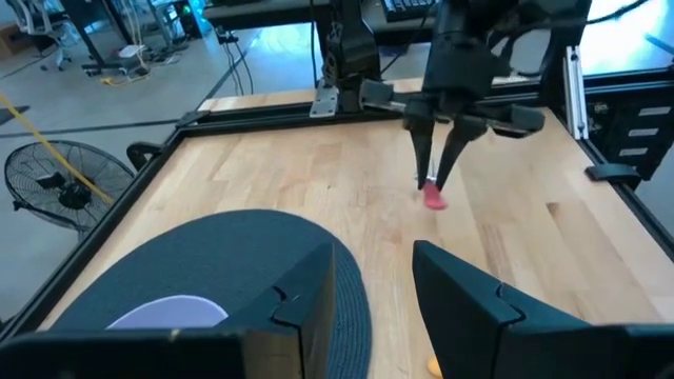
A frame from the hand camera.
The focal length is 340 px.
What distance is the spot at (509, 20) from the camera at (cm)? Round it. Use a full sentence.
Measured from the camera, the spot at (509, 20) is 31 cm away.
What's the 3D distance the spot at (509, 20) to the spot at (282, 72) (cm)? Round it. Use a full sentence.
The 3D distance between the spot at (509, 20) and the spot at (282, 72) comes to 302 cm.
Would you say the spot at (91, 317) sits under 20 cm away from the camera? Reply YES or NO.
NO.
